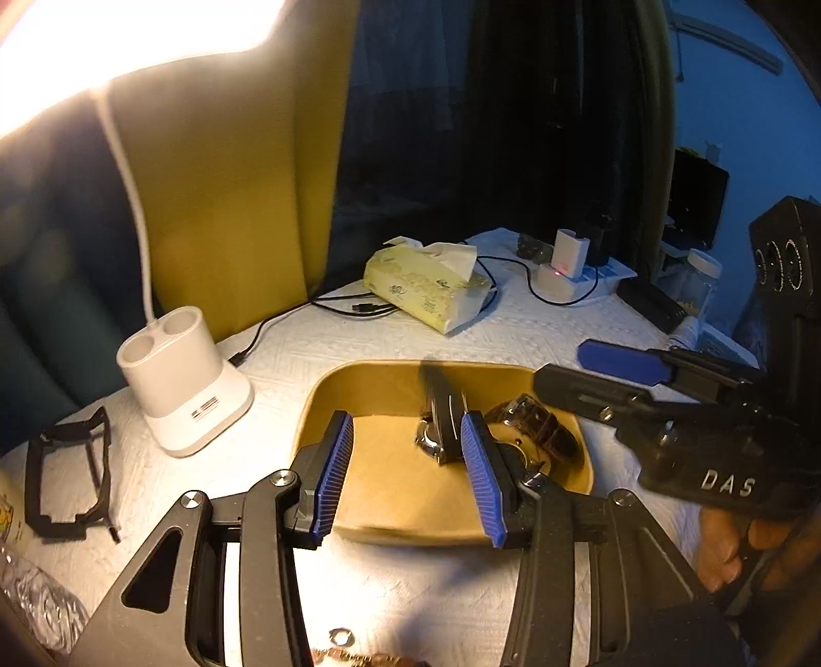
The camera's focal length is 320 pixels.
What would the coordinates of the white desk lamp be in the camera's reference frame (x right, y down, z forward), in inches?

[-7.5, 0.9, 7.9]

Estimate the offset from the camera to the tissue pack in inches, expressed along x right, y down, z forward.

[0.1, -2.4, 12.6]

